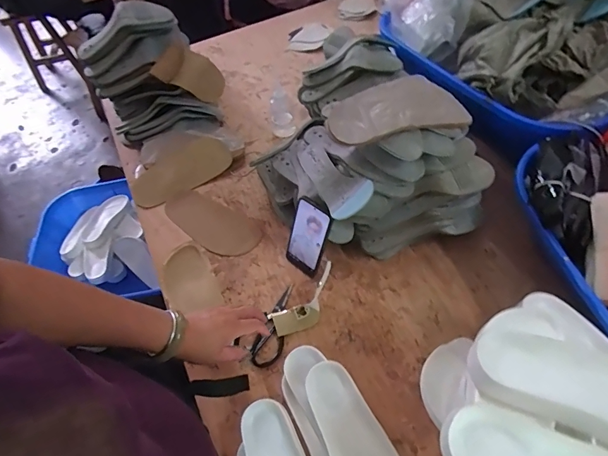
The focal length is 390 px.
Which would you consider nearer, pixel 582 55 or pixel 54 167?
pixel 582 55

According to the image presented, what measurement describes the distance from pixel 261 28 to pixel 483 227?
3.307 feet

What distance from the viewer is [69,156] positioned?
2130mm

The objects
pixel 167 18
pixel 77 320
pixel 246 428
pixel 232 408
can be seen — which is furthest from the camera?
pixel 167 18

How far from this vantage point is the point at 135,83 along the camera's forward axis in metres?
0.947

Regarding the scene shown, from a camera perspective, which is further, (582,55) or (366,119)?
(582,55)

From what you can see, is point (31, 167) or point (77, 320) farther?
point (31, 167)

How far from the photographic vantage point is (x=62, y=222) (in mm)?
1476

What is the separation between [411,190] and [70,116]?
226.5 centimetres

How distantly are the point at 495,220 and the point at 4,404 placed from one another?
850 millimetres

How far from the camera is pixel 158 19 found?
2.961ft

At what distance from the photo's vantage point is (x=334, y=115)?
2.041ft

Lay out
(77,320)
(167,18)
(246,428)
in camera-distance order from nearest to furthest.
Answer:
1. (77,320)
2. (246,428)
3. (167,18)

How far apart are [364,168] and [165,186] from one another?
519 millimetres

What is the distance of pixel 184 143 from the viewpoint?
96.1 cm

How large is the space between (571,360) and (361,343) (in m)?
0.347

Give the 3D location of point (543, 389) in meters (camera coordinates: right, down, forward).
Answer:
(0.255, 0.172, 0.409)

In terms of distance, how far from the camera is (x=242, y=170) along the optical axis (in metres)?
0.953

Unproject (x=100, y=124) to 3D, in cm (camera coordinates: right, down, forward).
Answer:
(-116.2, -58.9, 219.7)

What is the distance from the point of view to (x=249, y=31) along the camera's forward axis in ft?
4.389

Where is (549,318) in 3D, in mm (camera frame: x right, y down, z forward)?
(318, 117, 499)

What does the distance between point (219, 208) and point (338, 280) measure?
0.326 meters

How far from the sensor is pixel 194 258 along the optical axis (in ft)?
2.639
